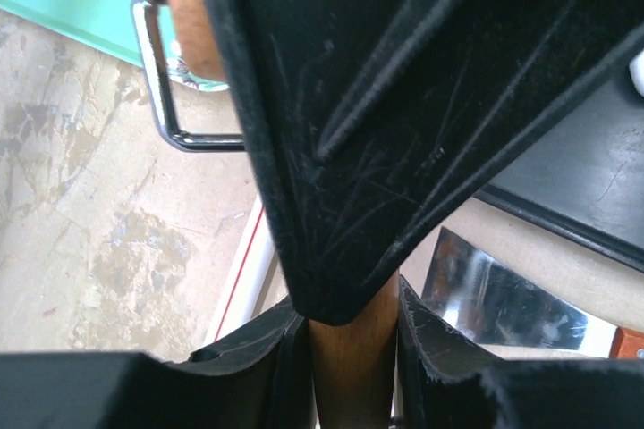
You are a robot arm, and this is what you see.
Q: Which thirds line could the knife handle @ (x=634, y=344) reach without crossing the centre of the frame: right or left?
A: Right
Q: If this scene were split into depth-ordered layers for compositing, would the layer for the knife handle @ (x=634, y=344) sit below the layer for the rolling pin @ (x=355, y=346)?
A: Yes
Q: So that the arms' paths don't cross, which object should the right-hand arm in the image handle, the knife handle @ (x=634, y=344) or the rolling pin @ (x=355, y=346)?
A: The knife handle
